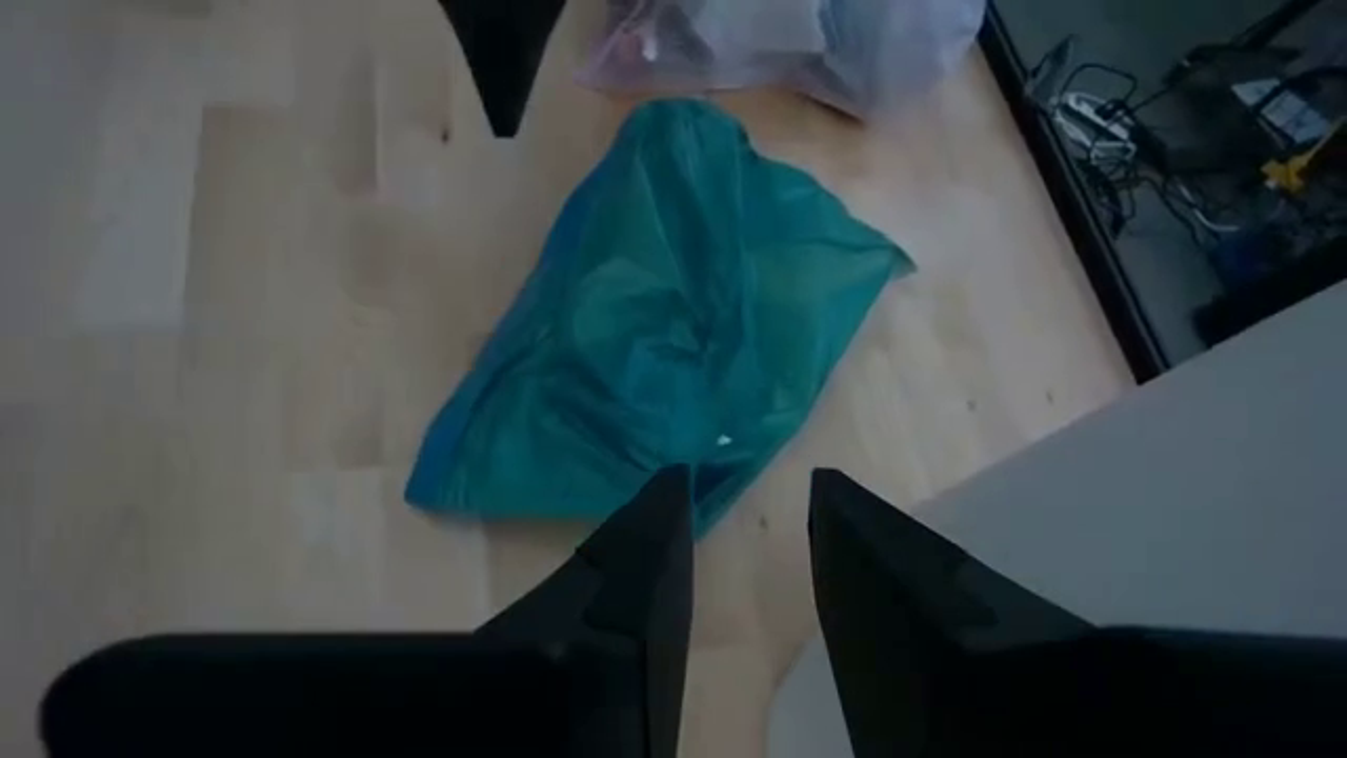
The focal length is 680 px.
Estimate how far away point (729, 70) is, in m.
0.488
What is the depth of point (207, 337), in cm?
33.2
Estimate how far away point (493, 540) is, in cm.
34.3
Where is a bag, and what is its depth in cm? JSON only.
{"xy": [853, 51], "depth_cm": 50.2}
